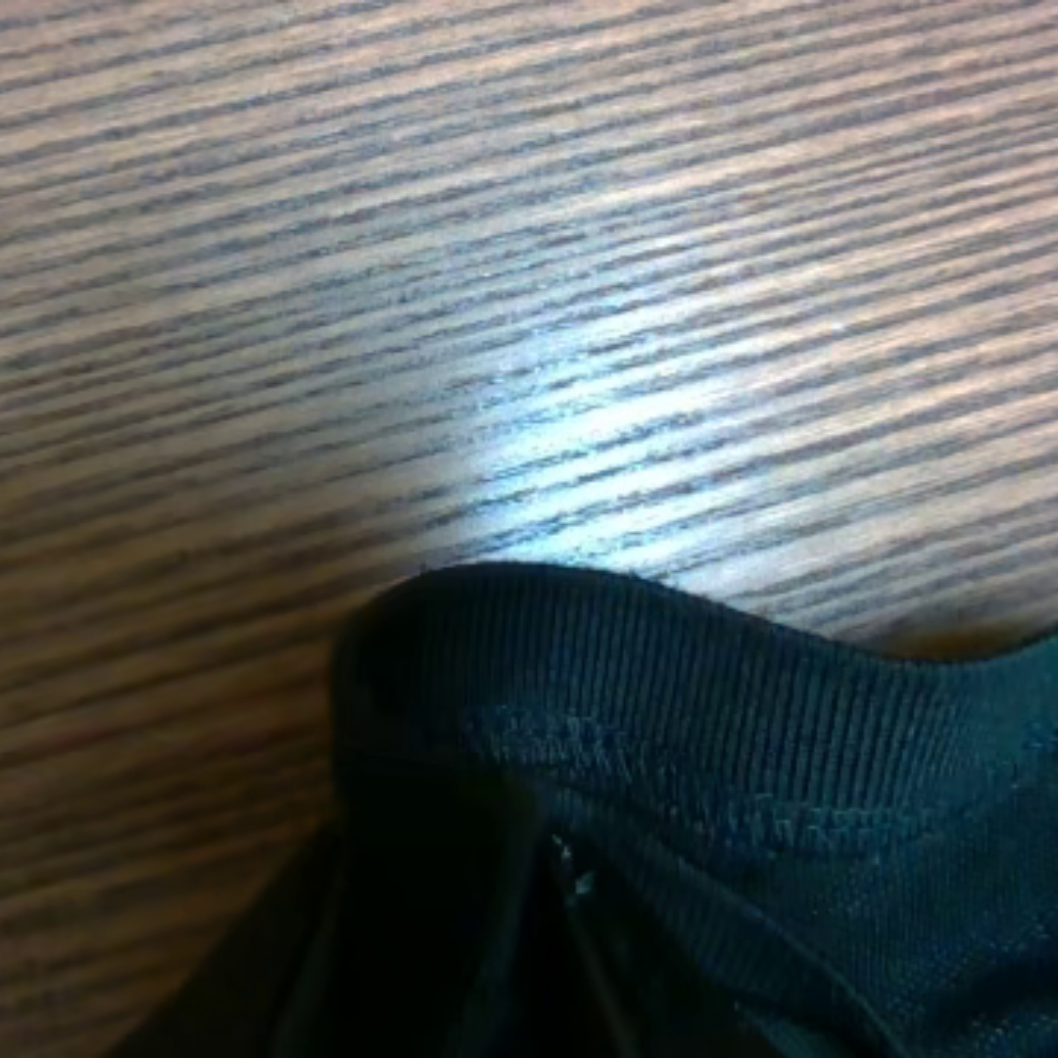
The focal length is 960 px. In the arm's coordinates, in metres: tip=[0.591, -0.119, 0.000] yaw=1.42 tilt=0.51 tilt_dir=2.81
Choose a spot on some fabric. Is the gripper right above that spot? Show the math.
Fabric: at (721, 836)
Spot straight below the gripper: (450, 869)
Error right in the picture ≈ 0.026 m
Error up in the picture ≈ 0.004 m
Picture right, in the arm's axes = (cos(yaw), sin(yaw)) = (cos(1.42), sin(1.42)) = (0.150, 0.989)
Picture up, in the arm's axes = (-sin(yaw), cos(yaw)) = (-0.989, 0.150)
Move = error right · picture right + error up · picture up = 0.026 · (0.150, 0.989) + 0.004 · (-0.989, 0.150) = (0.000, 0.026) m
Goal = tip + move = (0.591, -0.119) + (0.000, 0.026) = (0.591, -0.093) m
Distance to move = √(0.000² + 0.026²) = 0.026 m
Lined up (within 0.02 m)? 0.026 ≥ 0.02, so no
